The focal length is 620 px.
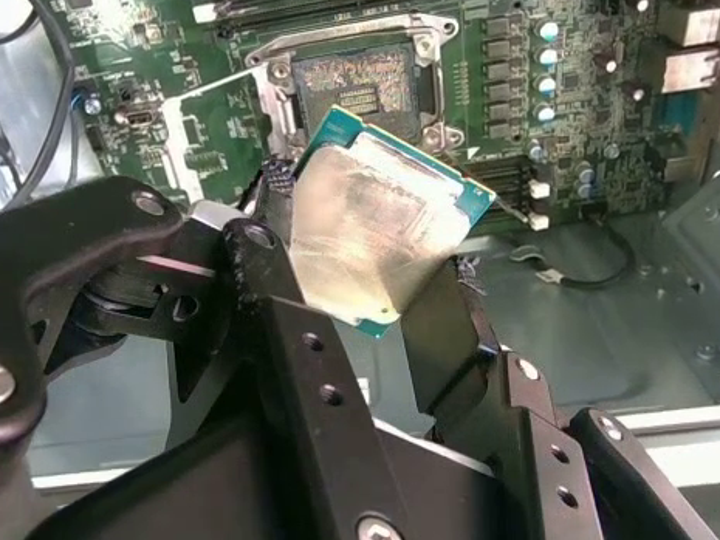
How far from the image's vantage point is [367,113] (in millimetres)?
313

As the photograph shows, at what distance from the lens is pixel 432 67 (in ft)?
0.99

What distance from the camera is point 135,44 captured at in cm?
29.0

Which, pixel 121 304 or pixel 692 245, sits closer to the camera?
pixel 121 304

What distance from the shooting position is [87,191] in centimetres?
9.6

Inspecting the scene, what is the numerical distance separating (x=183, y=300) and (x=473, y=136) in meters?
0.25

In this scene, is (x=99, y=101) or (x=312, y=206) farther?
(x=99, y=101)

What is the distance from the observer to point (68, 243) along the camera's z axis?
0.08 metres

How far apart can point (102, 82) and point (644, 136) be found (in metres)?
0.28

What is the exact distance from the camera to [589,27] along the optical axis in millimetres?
296

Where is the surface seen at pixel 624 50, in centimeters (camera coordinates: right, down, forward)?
(12.6, -10.5, 30.3)

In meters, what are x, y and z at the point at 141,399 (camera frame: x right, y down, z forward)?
(-0.102, 0.061, 0.281)

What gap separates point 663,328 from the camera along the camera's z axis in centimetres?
28.2

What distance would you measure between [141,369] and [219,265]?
0.22 metres

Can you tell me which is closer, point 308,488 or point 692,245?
point 308,488

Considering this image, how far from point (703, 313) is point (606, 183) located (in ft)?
0.32

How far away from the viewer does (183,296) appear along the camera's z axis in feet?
0.35

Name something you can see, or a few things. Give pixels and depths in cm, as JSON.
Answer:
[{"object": "thin silvery-beige square cpu", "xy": [375, 229], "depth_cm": 14.6}]
